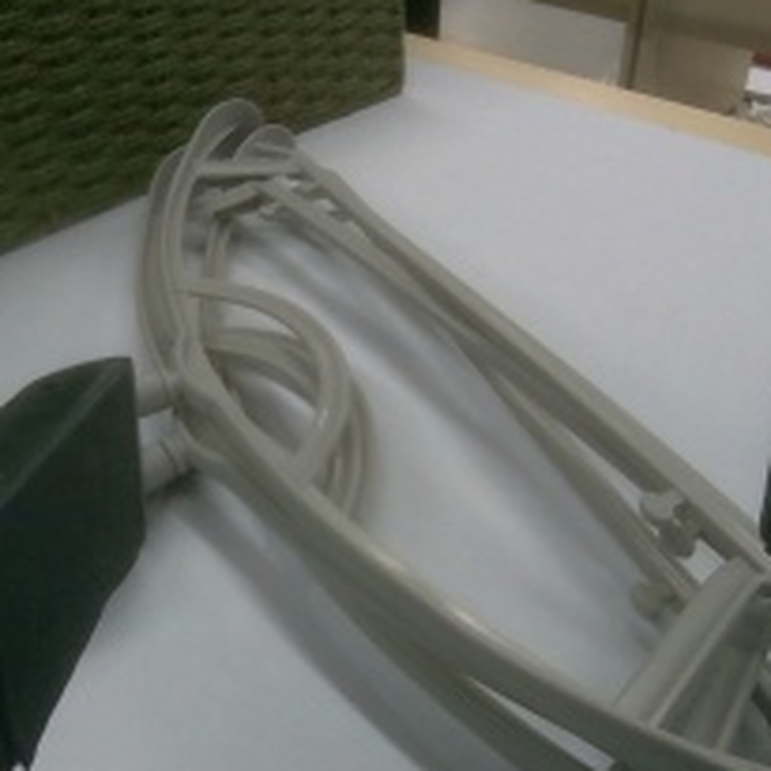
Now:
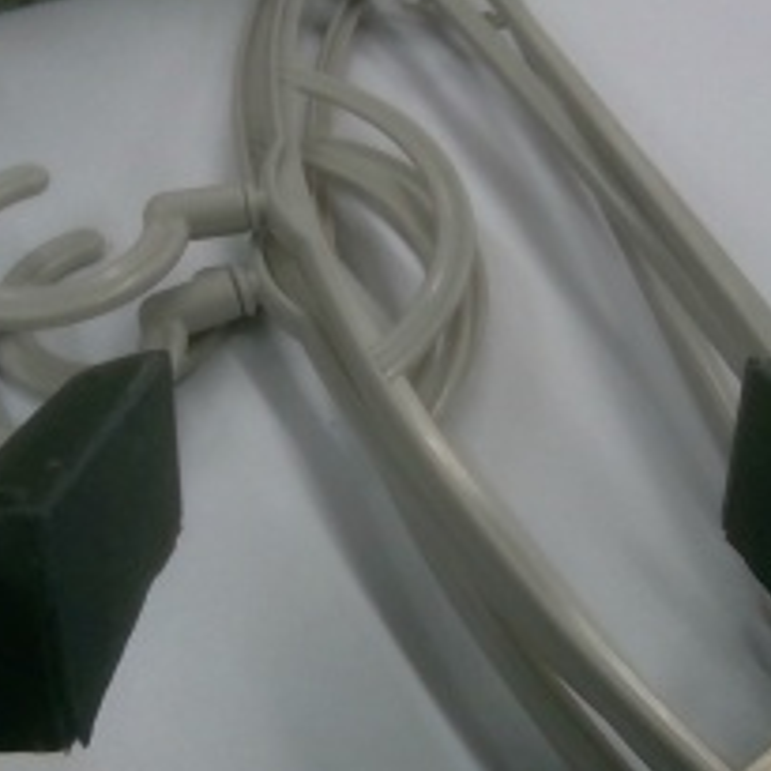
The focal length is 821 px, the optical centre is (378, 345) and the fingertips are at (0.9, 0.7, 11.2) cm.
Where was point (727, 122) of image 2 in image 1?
[544, 254]
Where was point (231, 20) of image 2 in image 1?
[125, 255]
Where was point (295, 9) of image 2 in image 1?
[176, 236]
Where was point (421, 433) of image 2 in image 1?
[339, 531]
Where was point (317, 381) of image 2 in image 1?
[248, 514]
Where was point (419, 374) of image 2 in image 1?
[326, 484]
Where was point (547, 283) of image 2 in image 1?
[421, 404]
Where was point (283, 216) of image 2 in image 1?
[195, 387]
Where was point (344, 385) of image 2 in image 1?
[268, 506]
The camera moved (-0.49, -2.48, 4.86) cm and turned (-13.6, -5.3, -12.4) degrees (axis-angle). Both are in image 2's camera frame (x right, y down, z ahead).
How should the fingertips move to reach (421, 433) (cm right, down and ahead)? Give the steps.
Match in image 1: (339, 531)
Lens distortion: small
Corrected for the turn = (339, 531) rotated by (13.6, 5.3, 12.4) degrees = (398, 330)
Disparity in y = 330 - 433 = -103 px
Pixels from centre = 330 - 345 = -15 px
Depth = (focal length · move down - pixels from centre · move ahead) / disparity = (821 · (-2.48) - (-15) · 4.86) / (-103) = (-2036.08 - (-72.9)) / (-103) = -1963.18 / (-103) = 19.1 cm
Right of the camera = (x - centre x) · depth / focal length = (421 - 378) · 19.1 / 821 = 1.0 cm
Down from the camera = (y - centre y) · depth / focal length = (433 - 345) · 19.1 / 821 = 2.0 cm
Offset = (right, down, depth) - fingertips = (1.0, 2.0, 19.1) - (0.9, 0.7, 11.2) = (0.1, 1.3, 7.9) cm
Between the fingers? no
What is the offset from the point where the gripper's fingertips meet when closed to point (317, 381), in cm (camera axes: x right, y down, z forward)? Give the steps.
Match in image 1: (248, 514)
Lens distortion: small
Corrected for the turn = (248, 514) rotated by (13.6, 5.3, 12.4) degrees = (315, 295)
Disparity in y = 295 - 381 = -86 px
Pixels from centre = 295 - 345 = -50 px
Depth = (focal length · move down - pixels from centre · move ahead) / disparity = (821 · (-2.48) - (-50) · 4.86) / (-86) = (-2036.08 - (-243)) / (-86) = -1793.08 / (-86) = 20.8 cm
Right of the camera = (x - centre x) · depth / focal length = (317 - 378) · 20.8 / 821 = -1.5 cm
Down from the camera = (y - centre y) · depth / focal length = (381 - 345) · 20.8 / 821 = 0.9 cm
Offset = (right, down, depth) - fingertips = (-1.5, 0.9, 20.8) - (0.9, 0.7, 11.2) = (-2.4, 0.2, 9.6) cm
Between the fingers? no
